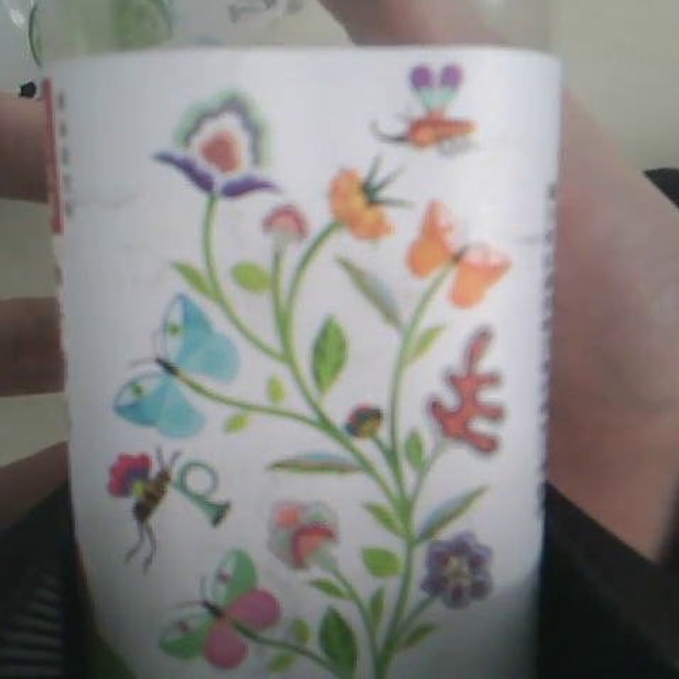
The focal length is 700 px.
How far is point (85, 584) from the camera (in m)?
0.086
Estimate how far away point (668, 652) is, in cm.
6.5
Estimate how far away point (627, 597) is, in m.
0.076
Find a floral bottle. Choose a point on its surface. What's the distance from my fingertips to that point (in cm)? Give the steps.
Where the fingertips would meet: at (313, 507), depth ≈ 12.0 cm
Floral bottle: at (307, 352), depth ≈ 6.9 cm
Ahead = object depth - fingertip depth = 6.9 - 12.0 = -5.1 cm
Right of the fingertips ≈ -0.1 cm
Down from the fingertips ≈ -3.0 cm
Straight-line distance = sqrt(ahead^2 + right^2 + down^2) = sqrt((-5.1)^2 + (-0.1)^2 + (-3.0)^2) = 5.9 cm
